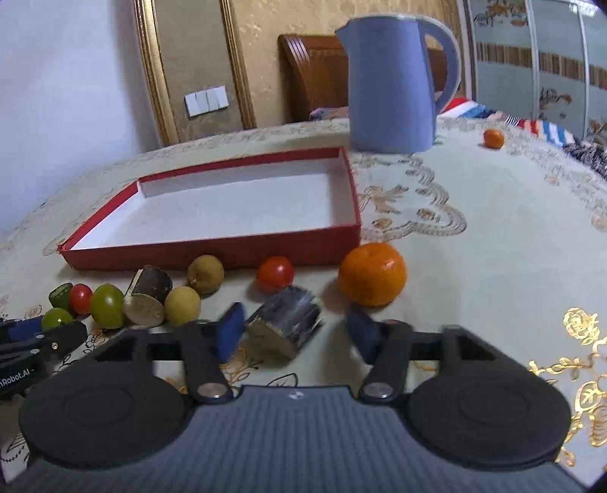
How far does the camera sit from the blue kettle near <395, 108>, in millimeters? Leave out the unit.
380
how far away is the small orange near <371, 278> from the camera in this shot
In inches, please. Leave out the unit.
6.3
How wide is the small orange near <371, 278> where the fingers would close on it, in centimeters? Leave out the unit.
4.2
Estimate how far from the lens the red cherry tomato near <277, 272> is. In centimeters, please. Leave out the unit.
18.8
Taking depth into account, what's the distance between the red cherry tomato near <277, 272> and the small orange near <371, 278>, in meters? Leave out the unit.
0.063
